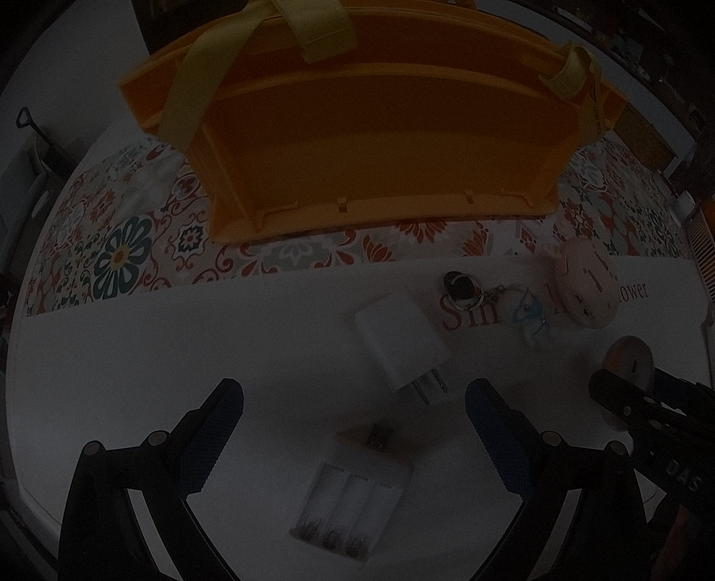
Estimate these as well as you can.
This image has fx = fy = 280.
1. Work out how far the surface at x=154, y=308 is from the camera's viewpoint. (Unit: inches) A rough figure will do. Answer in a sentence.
Looking through the camera, the surface at x=154, y=308 is about 7 inches away.
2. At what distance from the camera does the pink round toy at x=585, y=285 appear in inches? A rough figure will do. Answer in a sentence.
From the viewpoint of this photo, the pink round toy at x=585, y=285 is 5 inches away.
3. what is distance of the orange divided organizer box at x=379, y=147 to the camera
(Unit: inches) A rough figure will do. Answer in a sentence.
Measured from the camera, the orange divided organizer box at x=379, y=147 is 5 inches away.
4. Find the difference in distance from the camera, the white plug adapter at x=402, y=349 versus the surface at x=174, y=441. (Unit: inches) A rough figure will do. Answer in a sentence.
Along the optical axis, the white plug adapter at x=402, y=349 is offset behind the surface at x=174, y=441 by 3 inches.
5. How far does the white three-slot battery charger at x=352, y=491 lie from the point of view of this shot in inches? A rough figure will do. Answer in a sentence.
The depth of the white three-slot battery charger at x=352, y=491 is 5 inches.
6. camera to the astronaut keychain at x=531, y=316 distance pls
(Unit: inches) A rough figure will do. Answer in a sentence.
Seen from the camera, the astronaut keychain at x=531, y=316 lies at a depth of 6 inches.
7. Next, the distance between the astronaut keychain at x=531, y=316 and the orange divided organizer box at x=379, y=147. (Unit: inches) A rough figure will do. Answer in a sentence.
The vector from the astronaut keychain at x=531, y=316 to the orange divided organizer box at x=379, y=147 has a length of 5 inches.
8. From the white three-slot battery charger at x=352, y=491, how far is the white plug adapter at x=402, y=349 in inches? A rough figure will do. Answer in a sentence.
The distance separating the white three-slot battery charger at x=352, y=491 and the white plug adapter at x=402, y=349 is roughly 3 inches.
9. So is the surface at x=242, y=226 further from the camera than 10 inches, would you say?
Nope.
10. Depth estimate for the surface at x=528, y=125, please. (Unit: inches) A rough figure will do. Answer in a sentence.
The depth of the surface at x=528, y=125 is 5 inches.
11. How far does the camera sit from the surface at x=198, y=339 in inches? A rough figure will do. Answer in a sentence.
Seen from the camera, the surface at x=198, y=339 lies at a depth of 6 inches.
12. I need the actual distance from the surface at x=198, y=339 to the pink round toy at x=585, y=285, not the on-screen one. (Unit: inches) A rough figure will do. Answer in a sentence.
In the real scene, the surface at x=198, y=339 and the pink round toy at x=585, y=285 are separated by 10 inches, point to point.
